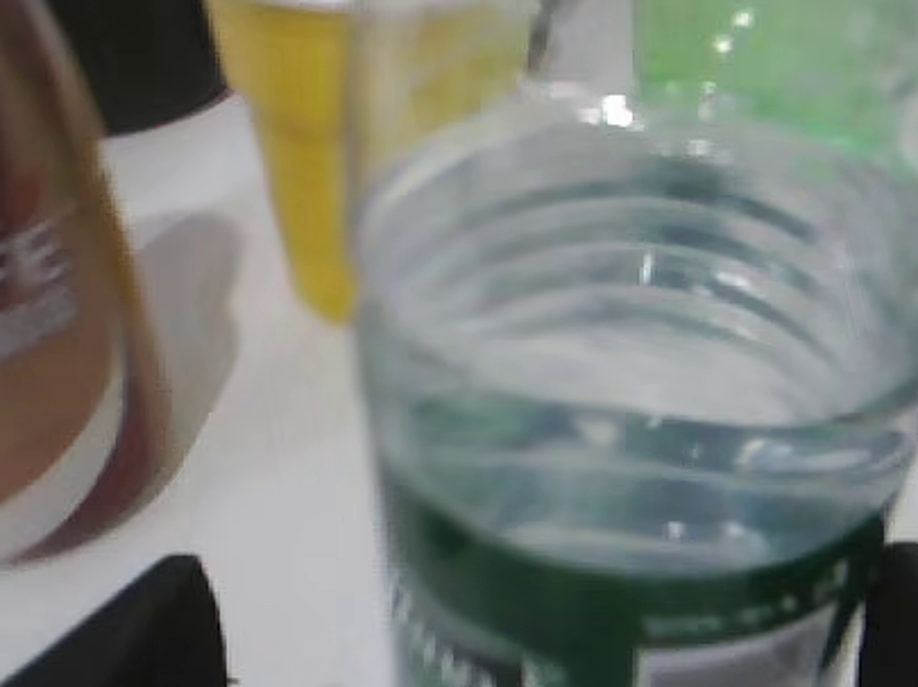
To center the gripper on the black mug located at 123,1, go left or right? Format: JSON
Answer: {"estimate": "left"}
How far must I push the gripper forward so the fingertips line up with the black mug located at 123,1? Measure in millimetres. Format: JSON
Answer: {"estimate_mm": 201}
How far do you have to raise or lower the gripper, in its own frame, to point straight at the black mug located at 123,1? Measure in millimetres. Format: JSON Count down as positive.
Answer: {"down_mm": -50}
